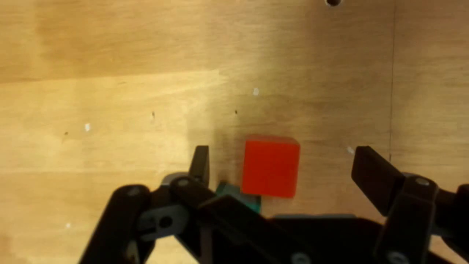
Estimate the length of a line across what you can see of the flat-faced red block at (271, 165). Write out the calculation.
Physical size ~ 3.6 cm
Opposite edges: (244, 163), (298, 168)
Size in pixels = sqrt((298 - 244)**2 + (168 - 163)**2) = 54 px
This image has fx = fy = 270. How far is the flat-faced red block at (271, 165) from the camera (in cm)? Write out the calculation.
Distance from the camera = focal length * physical size / size in pixels = 270 * 3.6 / 54 = 18.0 cm
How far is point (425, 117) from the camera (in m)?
0.191
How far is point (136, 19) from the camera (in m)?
0.206
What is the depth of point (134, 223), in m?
0.089
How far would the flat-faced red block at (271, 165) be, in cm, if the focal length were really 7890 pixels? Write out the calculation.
Distance from the camera = focal length * physical size / size in pixels = 7890 * 3.6 / 54 = 526.0 cm
